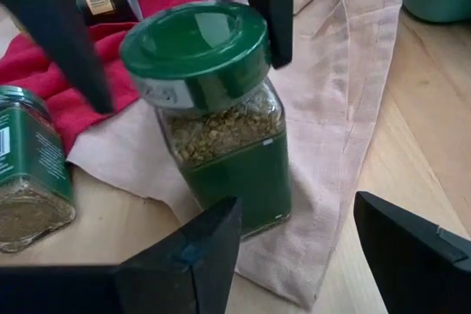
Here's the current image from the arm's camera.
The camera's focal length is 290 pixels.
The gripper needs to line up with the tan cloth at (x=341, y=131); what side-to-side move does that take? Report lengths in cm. 3.6 right
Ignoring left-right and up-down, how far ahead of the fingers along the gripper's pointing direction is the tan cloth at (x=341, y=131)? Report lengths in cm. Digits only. 9.1
